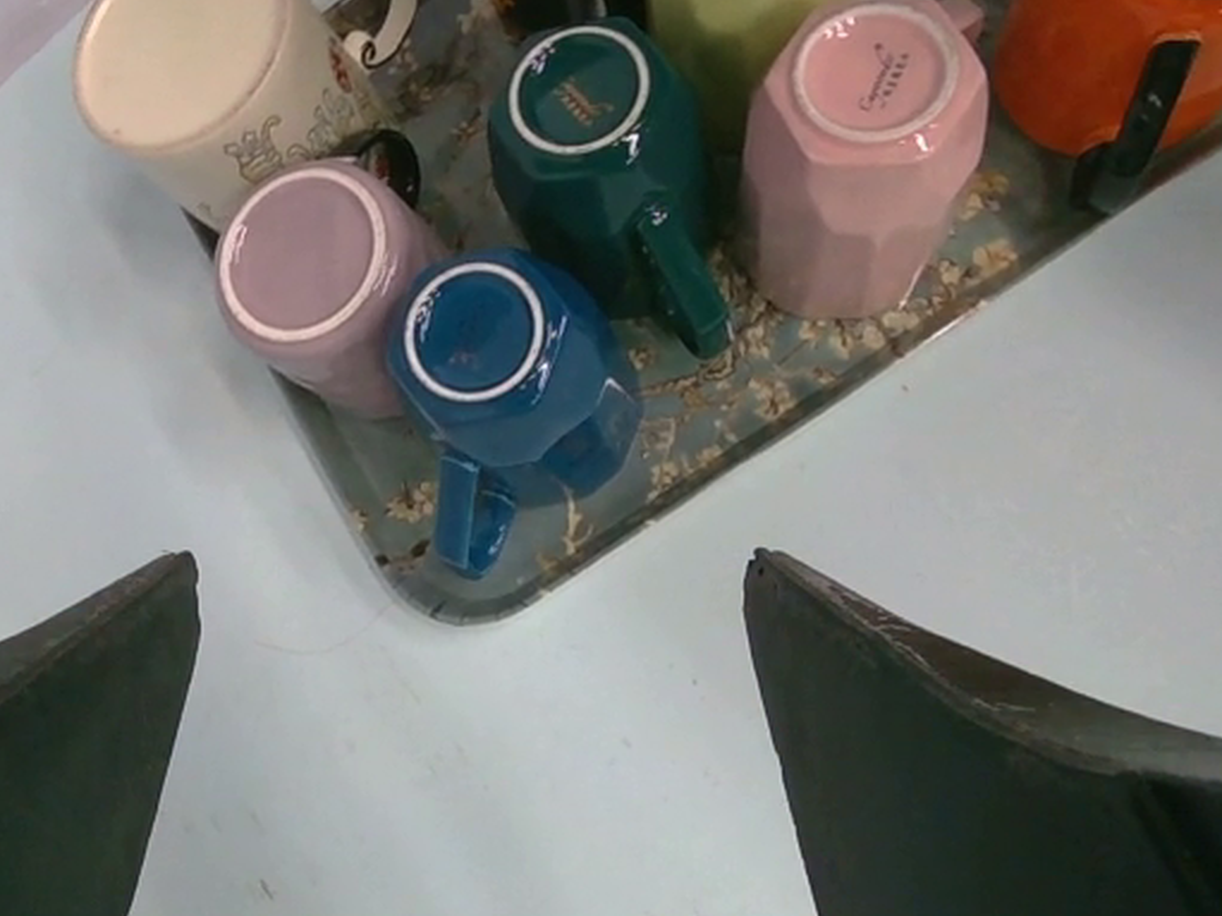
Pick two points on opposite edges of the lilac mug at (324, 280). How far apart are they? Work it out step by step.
Real size ≈ 8.7 cm
Edge pixels: (295, 382), (358, 166)
Size in the image = √((358 - 295)² + (382 - 166)²) = 225 px
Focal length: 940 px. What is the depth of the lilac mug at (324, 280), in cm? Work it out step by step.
Depth = focal length × real size / size in the image = 940 × 8.7 / 225 = 36.3 cm
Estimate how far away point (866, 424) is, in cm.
37.4
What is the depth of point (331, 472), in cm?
43.1
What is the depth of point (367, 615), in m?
0.416
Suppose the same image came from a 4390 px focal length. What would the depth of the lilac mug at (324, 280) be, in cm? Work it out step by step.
Depth = focal length × real size / size in the image = 4390 × 8.7 / 225 = 169.7 cm
